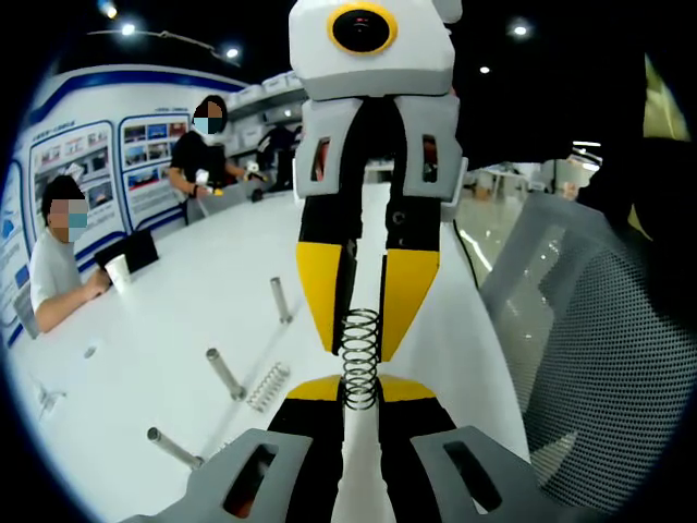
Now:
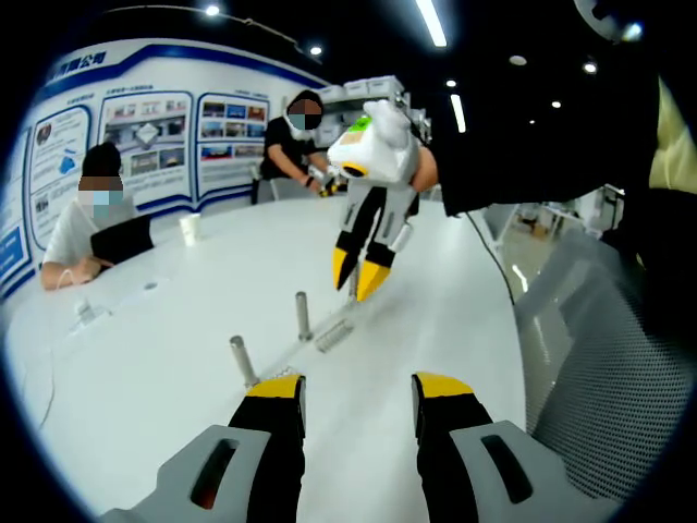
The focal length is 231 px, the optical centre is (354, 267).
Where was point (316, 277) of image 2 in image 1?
[243, 306]
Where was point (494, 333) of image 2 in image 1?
[465, 333]
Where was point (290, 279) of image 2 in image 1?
[216, 315]
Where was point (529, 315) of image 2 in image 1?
[501, 299]
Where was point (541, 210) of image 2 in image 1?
[480, 173]
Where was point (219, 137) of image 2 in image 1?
[143, 162]
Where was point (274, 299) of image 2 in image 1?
[202, 346]
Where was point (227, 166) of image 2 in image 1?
[154, 190]
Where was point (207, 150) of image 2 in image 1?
[133, 179]
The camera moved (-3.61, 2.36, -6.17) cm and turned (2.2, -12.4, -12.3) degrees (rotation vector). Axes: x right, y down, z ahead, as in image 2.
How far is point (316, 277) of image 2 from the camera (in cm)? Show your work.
Same point in image 1: (243, 306)
Lens distortion: too large to triangulate
Estimated depth ≈ 39.7 cm
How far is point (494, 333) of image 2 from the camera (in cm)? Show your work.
Same point in image 1: (465, 333)
Lens distortion: too large to triangulate
Estimated depth ≈ 25.7 cm
